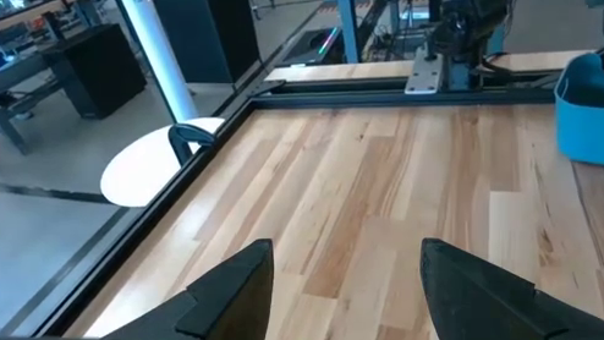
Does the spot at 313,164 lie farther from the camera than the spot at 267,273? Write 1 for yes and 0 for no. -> 1
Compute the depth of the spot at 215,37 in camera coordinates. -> 314 cm
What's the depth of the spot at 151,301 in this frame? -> 42 cm
